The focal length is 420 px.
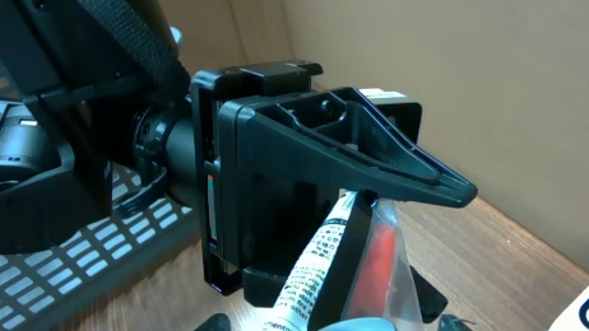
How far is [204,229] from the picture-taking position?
0.183m

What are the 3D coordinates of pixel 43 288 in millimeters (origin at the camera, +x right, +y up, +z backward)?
(-306, -152, -529)

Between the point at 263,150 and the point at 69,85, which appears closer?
the point at 263,150

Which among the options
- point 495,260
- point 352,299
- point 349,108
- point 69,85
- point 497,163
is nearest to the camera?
point 352,299

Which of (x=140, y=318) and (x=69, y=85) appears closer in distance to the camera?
(x=69, y=85)

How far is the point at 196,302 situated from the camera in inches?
21.76

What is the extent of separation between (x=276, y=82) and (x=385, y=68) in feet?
1.812

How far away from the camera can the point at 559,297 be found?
17.54 inches

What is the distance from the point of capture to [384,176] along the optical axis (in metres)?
0.134

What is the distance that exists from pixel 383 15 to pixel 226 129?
550 mm

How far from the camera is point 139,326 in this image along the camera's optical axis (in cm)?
54.3

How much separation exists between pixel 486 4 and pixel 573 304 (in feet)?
1.096

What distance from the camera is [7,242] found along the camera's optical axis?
21.5 cm

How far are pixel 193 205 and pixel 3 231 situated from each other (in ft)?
0.313

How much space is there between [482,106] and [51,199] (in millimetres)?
495

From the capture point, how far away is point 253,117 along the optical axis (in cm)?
14.6

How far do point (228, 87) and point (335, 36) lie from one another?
667mm

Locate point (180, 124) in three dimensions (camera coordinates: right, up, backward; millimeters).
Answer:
(-54, 20, -205)

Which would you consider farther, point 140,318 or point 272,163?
point 140,318

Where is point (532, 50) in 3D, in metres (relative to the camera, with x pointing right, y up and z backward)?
(0.256, 0.125, -0.426)

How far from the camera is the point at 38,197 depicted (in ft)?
0.683

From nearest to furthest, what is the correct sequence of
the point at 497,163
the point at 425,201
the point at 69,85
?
the point at 425,201
the point at 69,85
the point at 497,163

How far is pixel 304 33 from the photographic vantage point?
900mm
